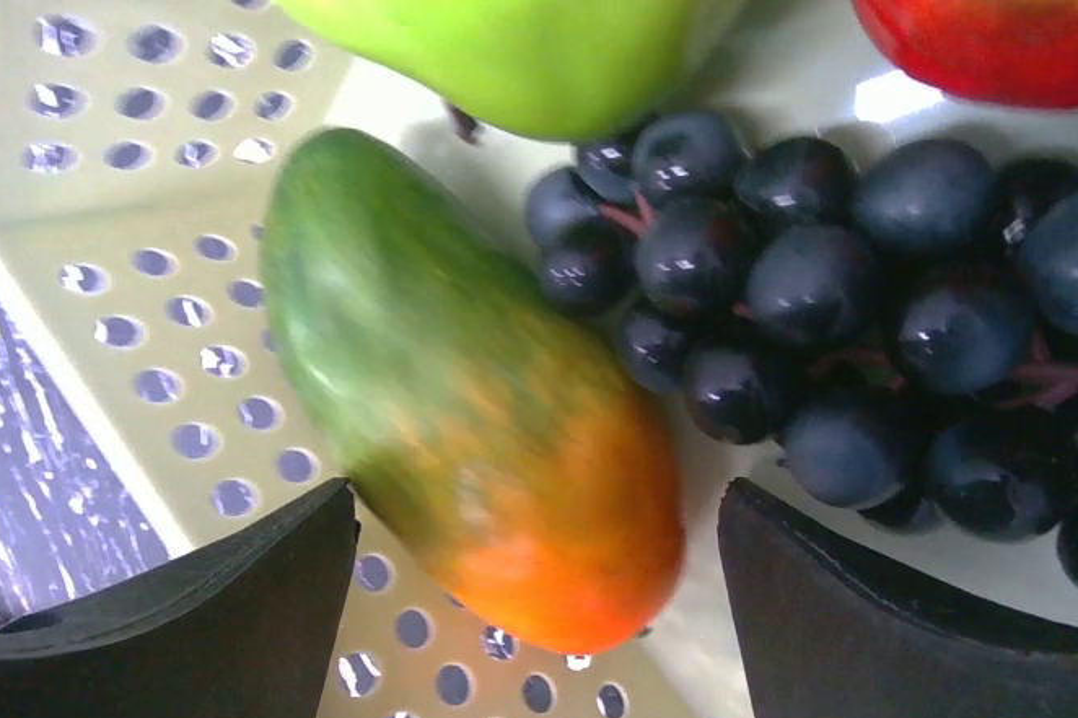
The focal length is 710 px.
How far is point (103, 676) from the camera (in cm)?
6.4
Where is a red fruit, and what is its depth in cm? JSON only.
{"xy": [1016, 52], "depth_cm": 7.5}
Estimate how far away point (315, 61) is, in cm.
16.1
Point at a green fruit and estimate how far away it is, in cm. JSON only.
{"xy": [494, 430], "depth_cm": 12.5}
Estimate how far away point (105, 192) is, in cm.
14.7
